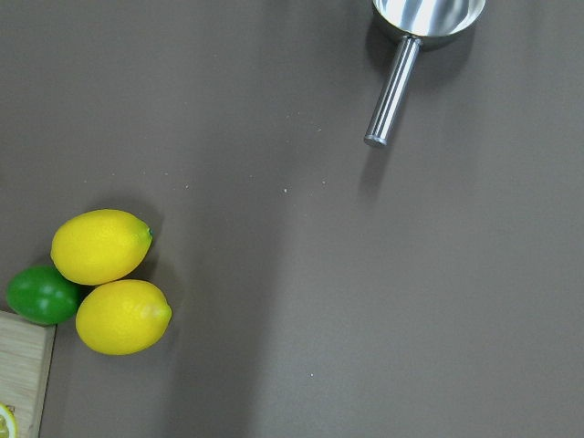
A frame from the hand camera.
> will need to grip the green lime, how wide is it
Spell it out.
six centimetres
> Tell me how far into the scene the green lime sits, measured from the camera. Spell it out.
thirty-eight centimetres
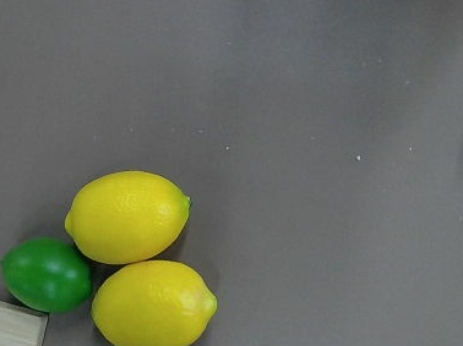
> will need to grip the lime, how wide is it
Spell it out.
six centimetres
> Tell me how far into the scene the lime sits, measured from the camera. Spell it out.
forty-one centimetres
